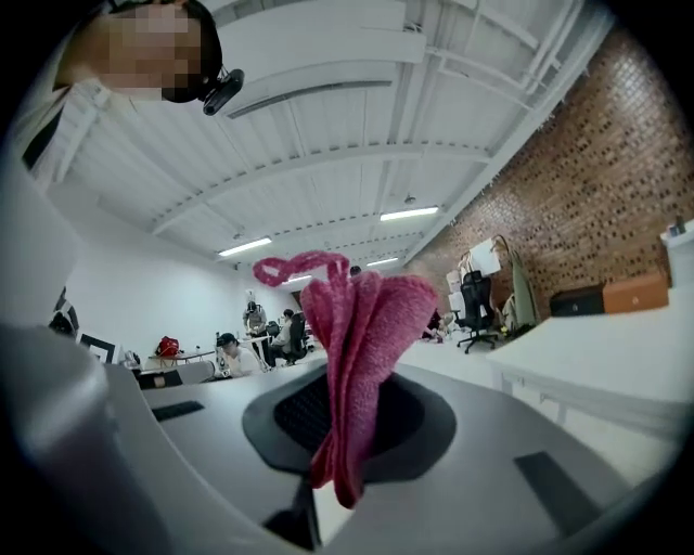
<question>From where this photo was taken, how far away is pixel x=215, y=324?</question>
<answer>around 300 cm</answer>
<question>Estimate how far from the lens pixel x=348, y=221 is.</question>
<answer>around 348 cm</answer>
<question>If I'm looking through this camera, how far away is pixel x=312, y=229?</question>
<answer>around 347 cm</answer>
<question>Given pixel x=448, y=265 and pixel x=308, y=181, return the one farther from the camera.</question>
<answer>pixel x=448, y=265</answer>
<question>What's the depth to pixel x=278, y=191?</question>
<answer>around 223 cm</answer>
